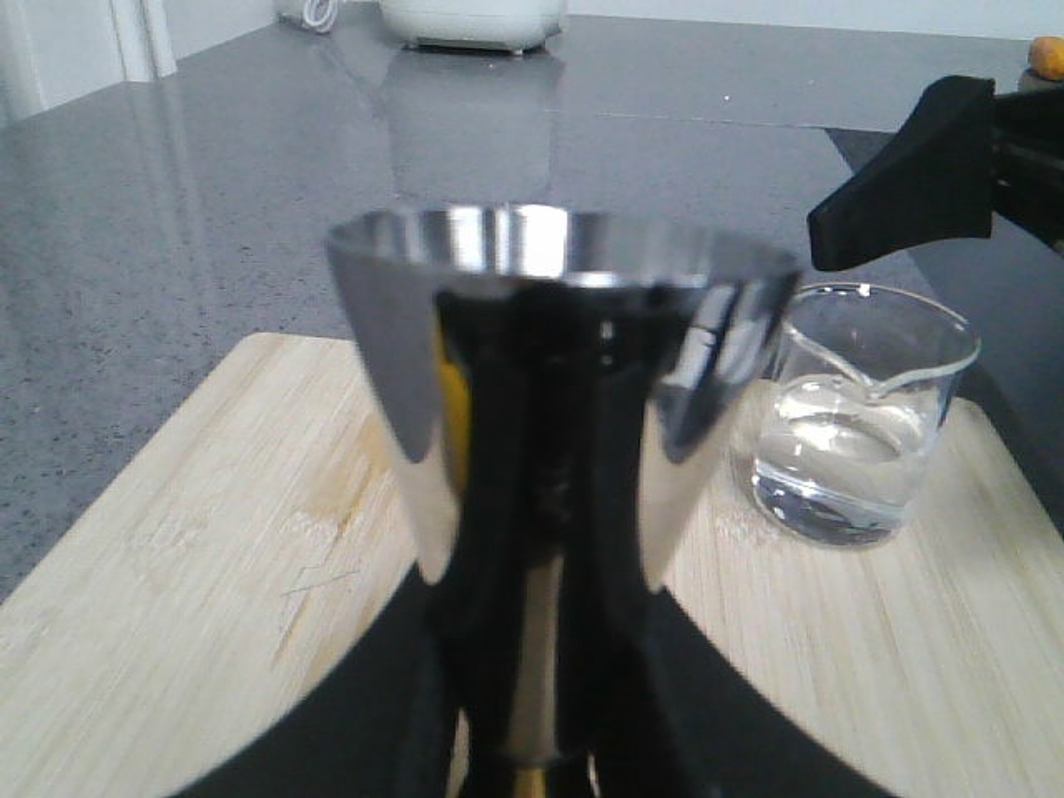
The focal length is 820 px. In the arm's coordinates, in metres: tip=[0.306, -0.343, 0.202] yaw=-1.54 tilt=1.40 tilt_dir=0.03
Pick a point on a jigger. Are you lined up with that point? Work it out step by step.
Jigger: pixel (559, 356)
Going straight down, the gripper lands at: (529, 598)
Gap right in the picture ≈ 0.002 m
Gap up in the picture ≈ -0.032 m, after correcting for the viewing angle (in raw pixels, the point is above the landing spot)
Picture right, in the arm's axes = (cos(yaw), sin(yaw)) = (cos(-1.54), sin(-1.54)) = (0.031, -1.000)
Picture up, in the arm's axes = (-sin(yaw), cos(yaw)) = (1.000, 0.031)
Move = gap right * picture right + gap up * picture up = 0.002 * (0.031, -1.000) + (-0.032) * (1.000, 0.031) = (-0.032, -0.003) m
New position = tip + move = (0.306, -0.343) + (-0.032, -0.003) = (0.274, -0.346) m
Distance to move = sqrt((-0.032)^2 + (-0.003)^2) = 0.032 m
Lined up (within 0.02 m)? 0.032 >= 0.02, so no
